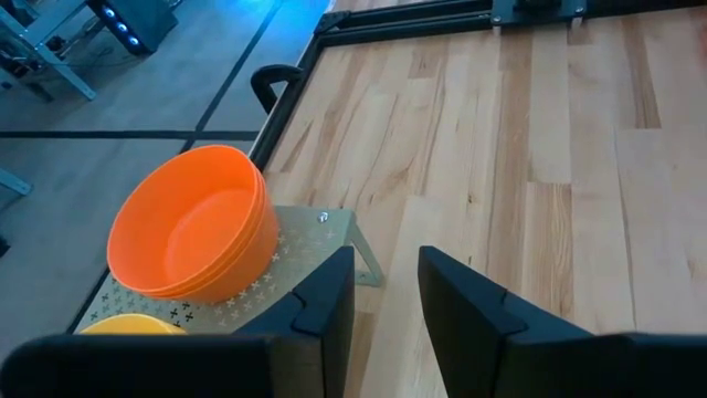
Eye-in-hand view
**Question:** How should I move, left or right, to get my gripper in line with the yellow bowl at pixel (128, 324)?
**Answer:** My answer: left.

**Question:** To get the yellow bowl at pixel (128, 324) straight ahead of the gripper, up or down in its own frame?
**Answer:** Shift down.

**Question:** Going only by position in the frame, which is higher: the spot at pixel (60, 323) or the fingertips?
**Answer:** In the frame, the fingertips appear higher than the spot at pixel (60, 323).

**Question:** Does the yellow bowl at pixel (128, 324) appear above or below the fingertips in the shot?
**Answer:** In the shot, the yellow bowl at pixel (128, 324) is below the fingertips.

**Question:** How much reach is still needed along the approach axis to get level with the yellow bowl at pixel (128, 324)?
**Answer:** Estimated 7.1 cm.

